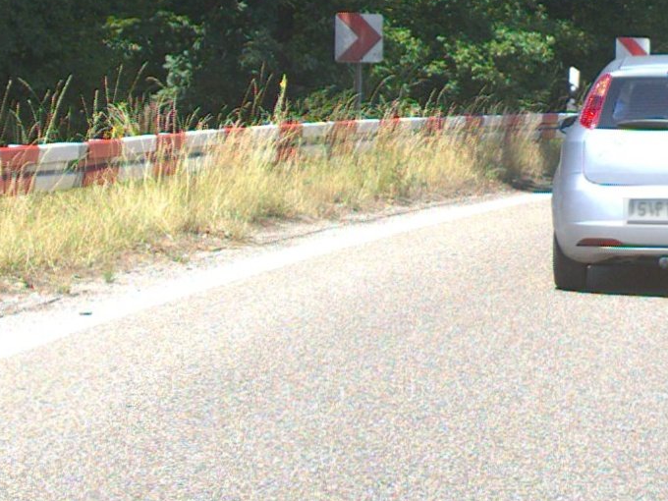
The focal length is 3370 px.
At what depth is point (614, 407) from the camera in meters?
13.6

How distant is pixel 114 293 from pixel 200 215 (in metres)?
5.12

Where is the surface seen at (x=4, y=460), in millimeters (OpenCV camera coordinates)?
(-1120, 708, 11522)

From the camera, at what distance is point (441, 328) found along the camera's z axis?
1706cm

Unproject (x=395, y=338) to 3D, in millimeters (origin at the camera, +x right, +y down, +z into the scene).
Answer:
(300, 423, 16356)

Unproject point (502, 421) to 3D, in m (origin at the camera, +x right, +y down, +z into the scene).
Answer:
(0.65, 0.66, 13.03)

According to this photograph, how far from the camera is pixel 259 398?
1354cm

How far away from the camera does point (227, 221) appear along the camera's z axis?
78.4 feet

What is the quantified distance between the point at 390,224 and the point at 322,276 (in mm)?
5610

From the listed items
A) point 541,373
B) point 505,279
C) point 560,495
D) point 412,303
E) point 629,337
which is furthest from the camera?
point 505,279

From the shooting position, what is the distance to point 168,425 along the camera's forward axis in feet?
41.5

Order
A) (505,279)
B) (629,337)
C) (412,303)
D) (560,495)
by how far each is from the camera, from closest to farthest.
(560,495), (629,337), (412,303), (505,279)

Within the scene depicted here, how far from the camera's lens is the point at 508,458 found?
468 inches

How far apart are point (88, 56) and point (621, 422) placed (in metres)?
17.8

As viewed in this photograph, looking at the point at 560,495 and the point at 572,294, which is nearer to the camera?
the point at 560,495

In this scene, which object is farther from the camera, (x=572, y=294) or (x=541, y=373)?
(x=572, y=294)

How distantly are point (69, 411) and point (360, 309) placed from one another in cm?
522

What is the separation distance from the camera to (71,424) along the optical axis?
41.5ft

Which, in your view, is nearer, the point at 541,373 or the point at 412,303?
the point at 541,373

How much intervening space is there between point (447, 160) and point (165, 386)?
19.0 metres

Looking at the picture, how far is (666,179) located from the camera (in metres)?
19.4

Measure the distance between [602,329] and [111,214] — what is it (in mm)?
5007

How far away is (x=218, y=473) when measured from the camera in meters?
11.3
